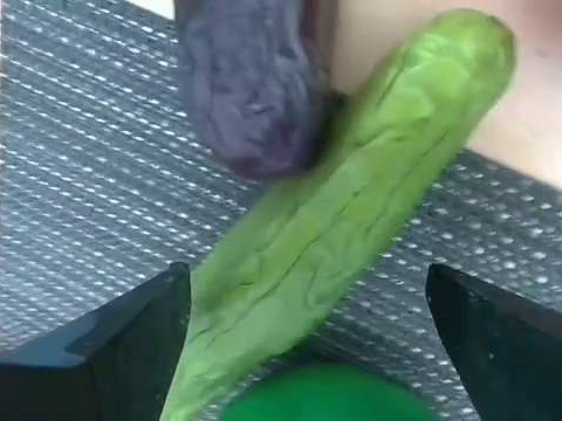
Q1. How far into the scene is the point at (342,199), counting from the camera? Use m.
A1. around 0.093 meters

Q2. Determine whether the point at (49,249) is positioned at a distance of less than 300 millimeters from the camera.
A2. yes

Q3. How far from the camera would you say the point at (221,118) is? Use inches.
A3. around 3.6 inches

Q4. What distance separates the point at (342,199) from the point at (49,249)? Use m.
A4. around 0.142 meters

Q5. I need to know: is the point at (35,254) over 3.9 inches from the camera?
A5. yes

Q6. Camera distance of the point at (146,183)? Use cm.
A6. around 14.2 centimeters

